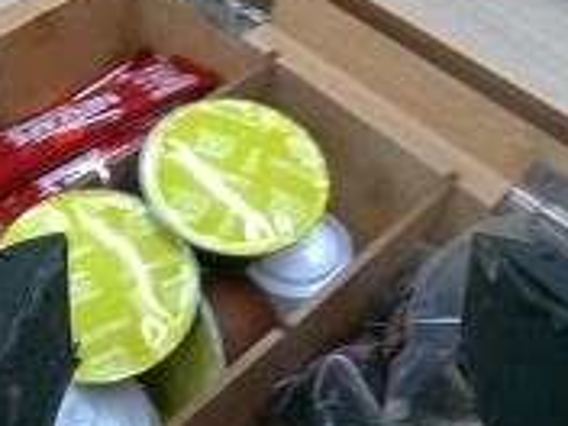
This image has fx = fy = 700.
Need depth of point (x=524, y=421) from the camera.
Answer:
83 millimeters
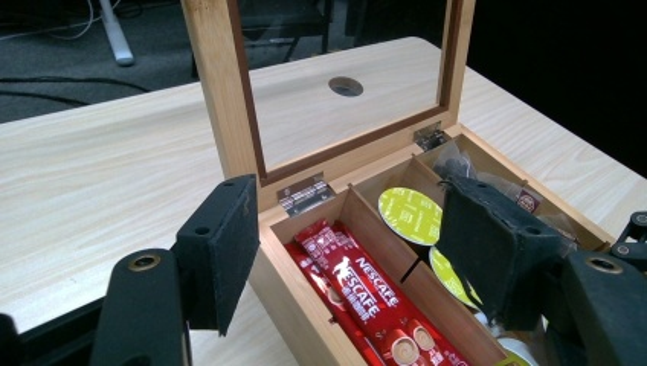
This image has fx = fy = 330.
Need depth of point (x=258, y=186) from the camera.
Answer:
206 millimeters
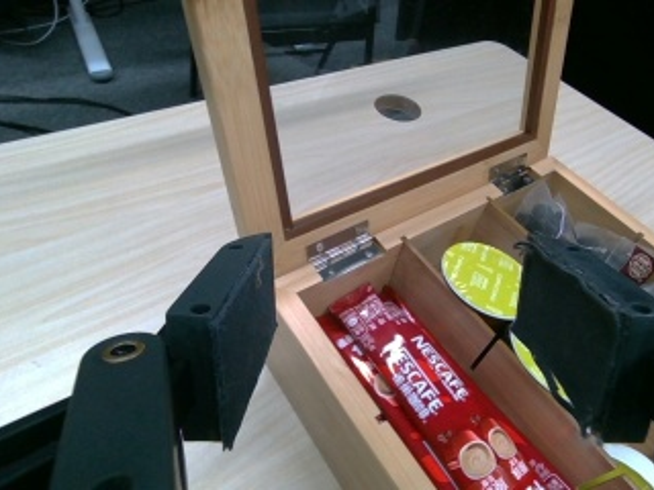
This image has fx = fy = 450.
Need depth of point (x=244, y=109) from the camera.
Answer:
174 millimeters
